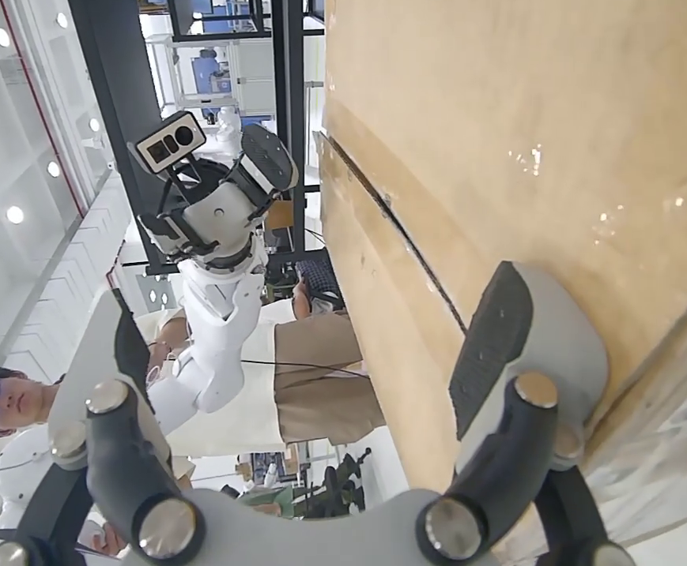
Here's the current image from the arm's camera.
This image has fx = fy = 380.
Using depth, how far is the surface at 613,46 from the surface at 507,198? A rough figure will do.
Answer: 4 centimeters
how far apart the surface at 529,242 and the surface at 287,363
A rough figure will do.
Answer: 96 centimeters
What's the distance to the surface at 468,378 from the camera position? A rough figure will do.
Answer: 9 centimeters
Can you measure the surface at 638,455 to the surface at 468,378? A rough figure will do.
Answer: 5 centimeters
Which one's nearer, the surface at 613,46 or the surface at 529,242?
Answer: The surface at 613,46
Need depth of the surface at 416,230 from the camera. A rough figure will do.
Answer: 17 centimeters
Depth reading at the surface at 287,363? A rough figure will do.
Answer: 101 centimeters
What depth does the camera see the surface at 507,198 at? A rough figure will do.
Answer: 11 centimeters
